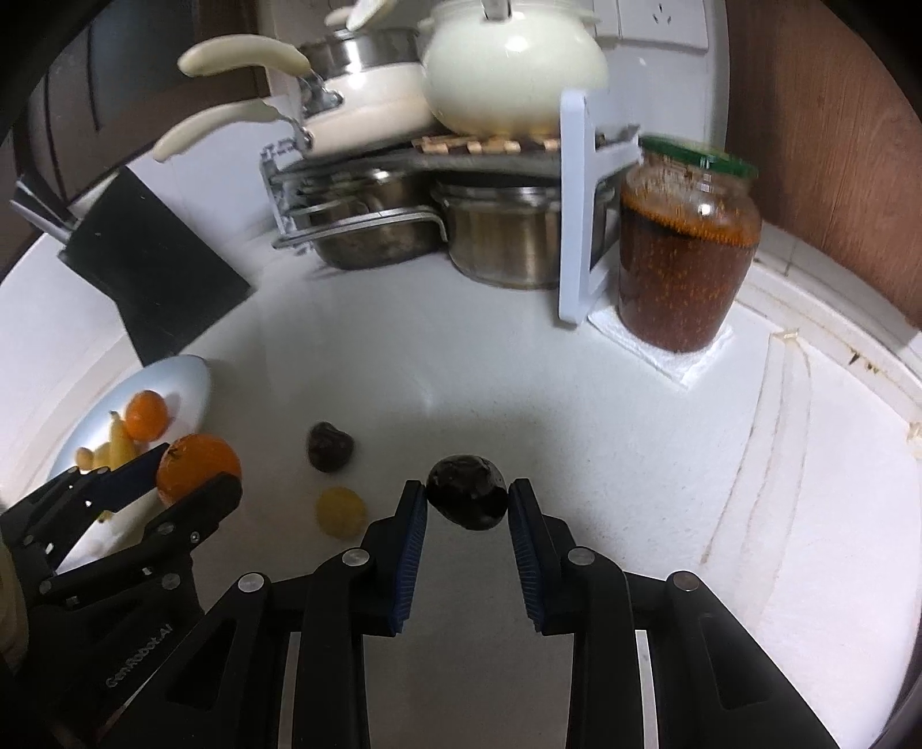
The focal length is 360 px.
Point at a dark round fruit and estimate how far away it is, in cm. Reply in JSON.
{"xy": [465, 487], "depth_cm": 11.4}
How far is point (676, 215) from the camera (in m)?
0.159
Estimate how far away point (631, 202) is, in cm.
18.1
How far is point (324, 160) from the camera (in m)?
0.276
